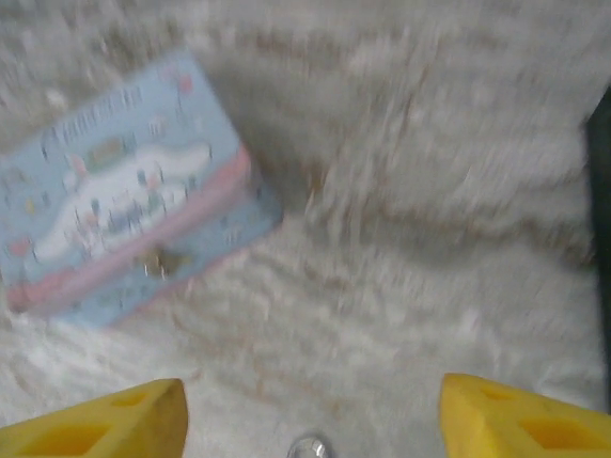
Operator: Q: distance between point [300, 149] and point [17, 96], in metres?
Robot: 0.324 metres
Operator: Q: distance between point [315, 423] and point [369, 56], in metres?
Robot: 0.291 metres
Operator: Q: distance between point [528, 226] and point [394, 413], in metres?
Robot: 0.150 metres
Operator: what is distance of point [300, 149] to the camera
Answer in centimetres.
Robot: 33.7 centimetres
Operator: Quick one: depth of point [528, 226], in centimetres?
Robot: 27.4 centimetres
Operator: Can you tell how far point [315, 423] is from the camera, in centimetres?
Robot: 25.9 centimetres
